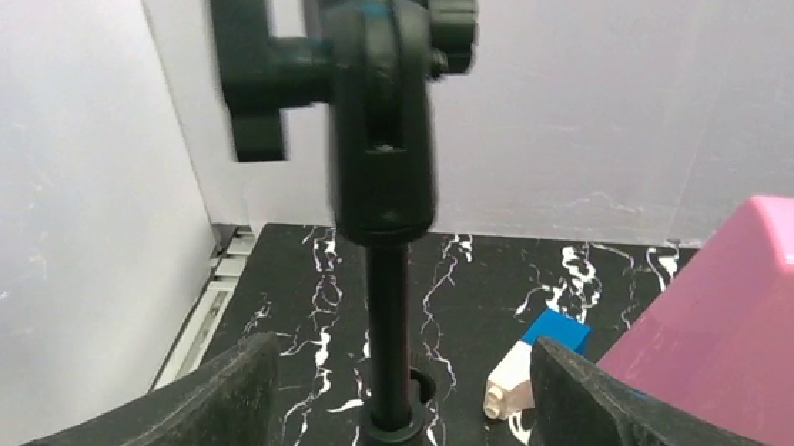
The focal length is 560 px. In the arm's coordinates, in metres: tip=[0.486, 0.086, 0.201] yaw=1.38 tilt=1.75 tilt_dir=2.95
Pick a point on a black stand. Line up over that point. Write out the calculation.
Black stand: pixel (369, 59)
Going straight down, the gripper lands at: (405, 389)
Offset right in the image: about -0.004 m
Offset up in the image: about -0.017 m (measured in the arm's xy plane; from this camera angle, the point appears above the landing spot)
Image right, in the arm's axes = (cos(yaw), sin(yaw)) = (cos(1.38), sin(1.38)) = (0.190, 0.982)
Image up, in the arm's axes = (-sin(yaw), cos(yaw)) = (-0.982, 0.190)
Move = offset right * image right + offset up * image up = -0.004 * (0.190, 0.982) + (-0.017) * (-0.982, 0.190) = (0.016, -0.007) m
Target = tip + move = (0.486, 0.086) + (0.016, -0.007) = (0.502, 0.079) m
Distance to move = sqrt(0.016^2 + (-0.007)^2) = 0.017 m
Lined up before the move (within 0.02 m)? 0.017 < 0.02, so yes
